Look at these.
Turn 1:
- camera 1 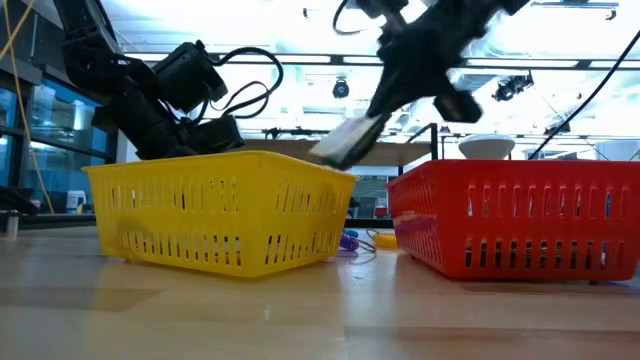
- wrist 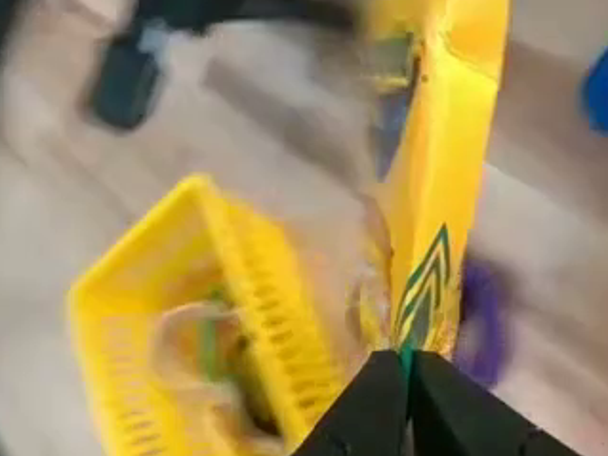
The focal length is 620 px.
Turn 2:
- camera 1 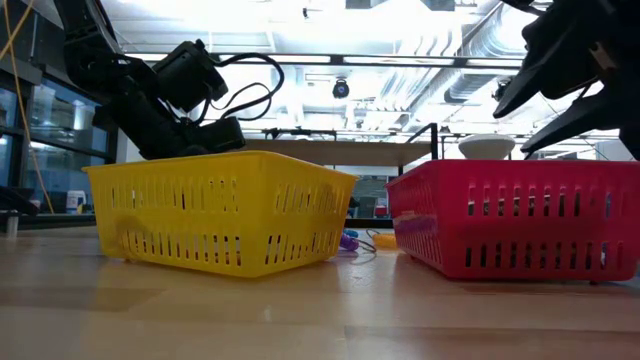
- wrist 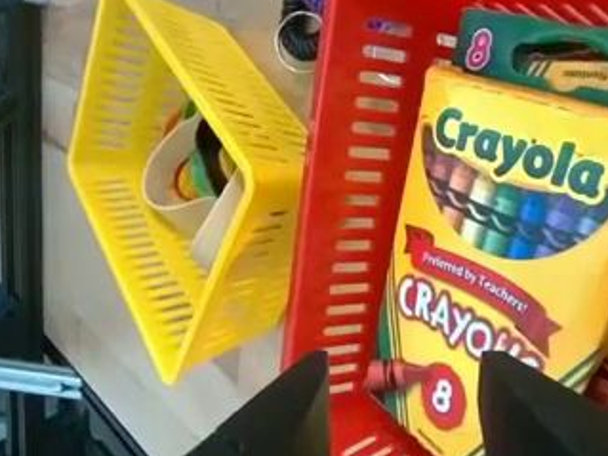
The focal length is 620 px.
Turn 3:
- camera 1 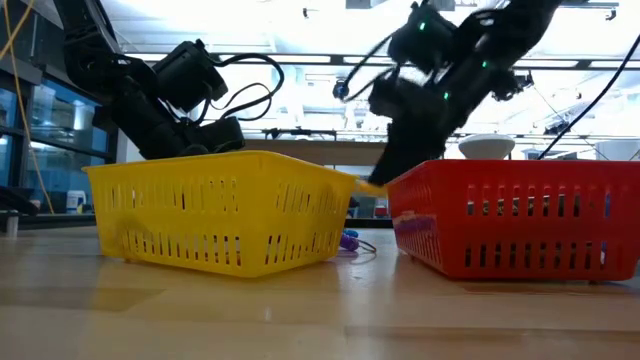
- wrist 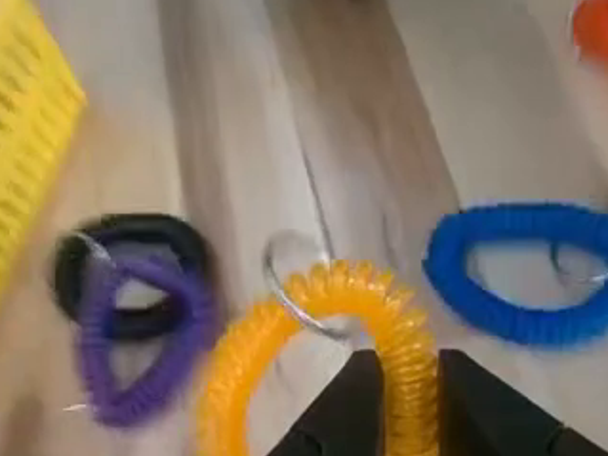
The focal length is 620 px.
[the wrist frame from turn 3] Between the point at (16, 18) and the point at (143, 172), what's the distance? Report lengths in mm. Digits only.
62

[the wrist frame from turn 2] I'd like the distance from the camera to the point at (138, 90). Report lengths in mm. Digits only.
329

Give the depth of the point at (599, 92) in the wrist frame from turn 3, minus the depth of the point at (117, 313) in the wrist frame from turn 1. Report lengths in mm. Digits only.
-133

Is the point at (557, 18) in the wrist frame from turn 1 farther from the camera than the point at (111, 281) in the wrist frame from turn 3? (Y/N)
Y

